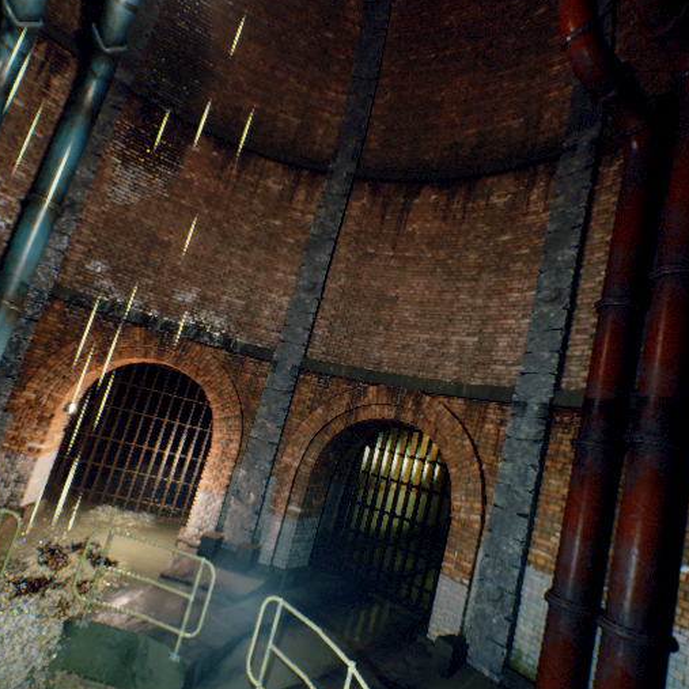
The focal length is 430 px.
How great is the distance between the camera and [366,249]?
418 inches

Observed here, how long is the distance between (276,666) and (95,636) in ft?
8.51

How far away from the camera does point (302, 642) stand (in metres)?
7.15

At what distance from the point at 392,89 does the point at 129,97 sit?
20.3ft

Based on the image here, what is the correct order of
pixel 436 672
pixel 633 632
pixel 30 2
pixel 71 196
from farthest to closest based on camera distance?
pixel 71 196 > pixel 30 2 > pixel 436 672 > pixel 633 632

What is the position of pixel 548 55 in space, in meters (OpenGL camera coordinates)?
(4.27, 6.01, -9.46)

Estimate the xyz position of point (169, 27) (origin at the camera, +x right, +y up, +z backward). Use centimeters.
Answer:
(-408, 735, -1082)

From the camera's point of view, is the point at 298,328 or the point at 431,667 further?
the point at 298,328

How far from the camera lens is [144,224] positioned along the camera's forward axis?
10341mm

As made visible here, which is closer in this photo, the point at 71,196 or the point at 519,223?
the point at 519,223

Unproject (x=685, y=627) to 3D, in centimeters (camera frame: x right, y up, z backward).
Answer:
(375, -311, -449)

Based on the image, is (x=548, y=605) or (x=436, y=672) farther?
(x=436, y=672)

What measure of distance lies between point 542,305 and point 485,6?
7.44m

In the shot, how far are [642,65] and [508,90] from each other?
271cm

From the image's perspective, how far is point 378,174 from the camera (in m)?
11.0

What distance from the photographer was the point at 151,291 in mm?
10218

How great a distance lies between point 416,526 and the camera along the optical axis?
1728cm

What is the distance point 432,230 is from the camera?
33.2ft

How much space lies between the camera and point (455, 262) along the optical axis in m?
9.53

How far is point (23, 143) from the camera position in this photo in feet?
30.1

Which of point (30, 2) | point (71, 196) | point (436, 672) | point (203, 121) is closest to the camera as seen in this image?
point (436, 672)

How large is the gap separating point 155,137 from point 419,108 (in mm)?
6350

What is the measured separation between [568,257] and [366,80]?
7.13 m
